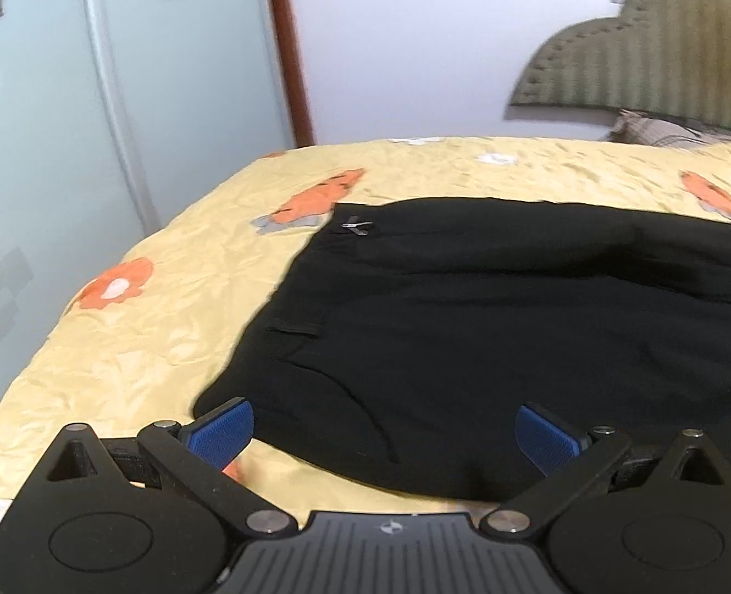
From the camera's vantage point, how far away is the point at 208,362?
0.269 meters

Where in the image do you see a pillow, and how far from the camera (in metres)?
(664, 130), 0.804 metres

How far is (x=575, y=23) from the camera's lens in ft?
3.065

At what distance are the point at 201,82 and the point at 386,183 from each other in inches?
27.77

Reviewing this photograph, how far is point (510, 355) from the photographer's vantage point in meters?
0.226

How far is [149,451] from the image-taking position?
8.0 cm

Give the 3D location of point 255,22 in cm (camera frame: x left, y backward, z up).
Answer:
(36.8, -107.6, 88.6)

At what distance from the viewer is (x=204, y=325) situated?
0.305 m

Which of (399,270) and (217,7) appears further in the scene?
(217,7)

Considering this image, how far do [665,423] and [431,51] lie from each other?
4.276 ft

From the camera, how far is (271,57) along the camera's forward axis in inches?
47.45

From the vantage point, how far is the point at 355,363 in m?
0.239

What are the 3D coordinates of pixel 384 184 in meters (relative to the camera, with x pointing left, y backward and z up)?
(-0.024, -0.521, 0.146)

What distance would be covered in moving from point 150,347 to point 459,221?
0.287 meters

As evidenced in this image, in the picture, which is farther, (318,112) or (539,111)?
(318,112)

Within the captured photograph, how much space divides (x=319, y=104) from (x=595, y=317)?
1355mm

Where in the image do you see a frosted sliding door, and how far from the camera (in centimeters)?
[65,130], 53.1 centimeters

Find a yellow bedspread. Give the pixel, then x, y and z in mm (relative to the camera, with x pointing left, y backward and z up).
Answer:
(148, 333), at (179, -303, -29)

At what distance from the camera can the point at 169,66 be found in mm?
767

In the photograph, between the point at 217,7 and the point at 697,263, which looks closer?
the point at 697,263

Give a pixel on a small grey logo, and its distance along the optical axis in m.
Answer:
[356, 227], 0.394 m

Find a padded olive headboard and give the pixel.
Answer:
(686, 48)
